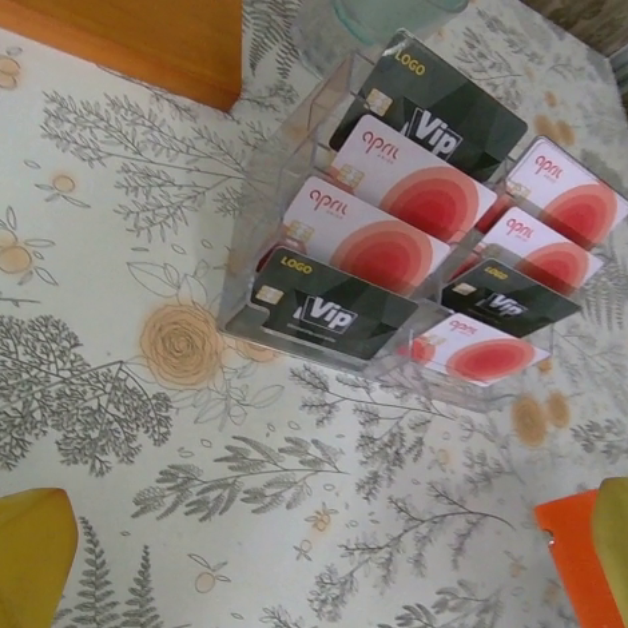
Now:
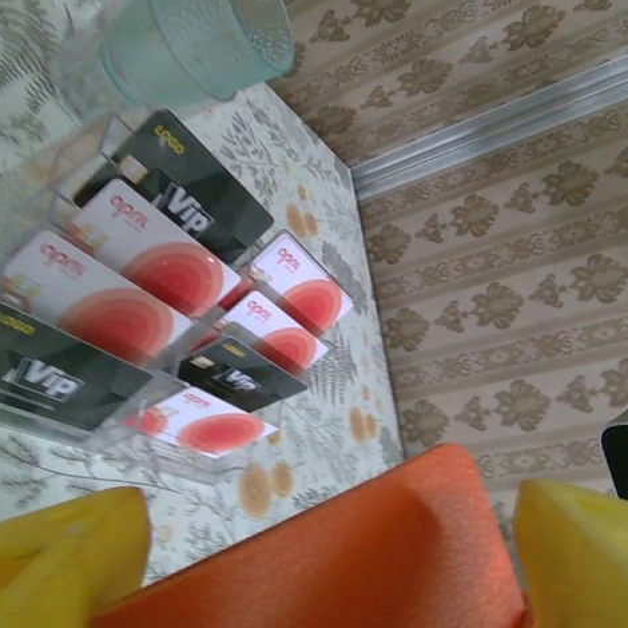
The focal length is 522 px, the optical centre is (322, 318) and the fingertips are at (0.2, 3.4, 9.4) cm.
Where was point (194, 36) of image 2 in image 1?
out of view
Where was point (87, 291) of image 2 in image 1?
[352, 229]
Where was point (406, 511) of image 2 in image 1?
out of view
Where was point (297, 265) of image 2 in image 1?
[558, 172]
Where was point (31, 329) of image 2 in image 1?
[310, 269]
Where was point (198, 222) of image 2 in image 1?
[446, 144]
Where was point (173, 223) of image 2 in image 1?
[422, 149]
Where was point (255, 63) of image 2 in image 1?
out of view
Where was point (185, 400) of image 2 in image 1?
[450, 327]
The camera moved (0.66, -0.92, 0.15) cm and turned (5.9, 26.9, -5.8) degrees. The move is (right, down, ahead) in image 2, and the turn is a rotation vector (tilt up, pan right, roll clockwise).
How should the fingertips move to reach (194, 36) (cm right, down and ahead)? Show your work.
In image 1: out of view, so can't triangulate
Depth by eye ≈ 27.0 cm
Right of the camera ≈ -6.7 cm
Down from the camera ≈ -14.8 cm
Offset = (right, down, depth) - fingertips = (-6.7, -14.8, 27.0) - (0.2, 3.4, 9.4) = (-6.9, -18.2, 17.6) cm
Between the fingers? no
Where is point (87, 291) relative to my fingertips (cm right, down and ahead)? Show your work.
In image 1: (352, 229)
Lens distortion: small
Without the rotation = (352, 229) rotated by (-5.9, -26.9, 5.8) degrees = (102, 270)
Disparity in y = 270 - 291 = -21 px
Pixels from centre = 270 - 318 = -48 px
Depth = (focal length * move down - pixels from centre * move ahead) / disparity = (522 * (-0.92) - (-48) * 0.15) / (-21) = (-480.24 - (-7.2)) / (-21) = -473.04 / (-21) = 22.5 cm
Right of the camera = (x - centre x) * depth / focal length = (87 - 322) * 22.5 / 522 = -10.1 cm
Down from the camera = (y - centre y) * depth / focal length = (291 - 318) * 22.5 / 522 = -1.2 cm
Offset = (right, down, depth) - fingertips = (-10.1, -1.2, 22.5) - (0.2, 3.4, 9.4) = (-10.3, -4.6, 13.1) cm
Between the fingers? no
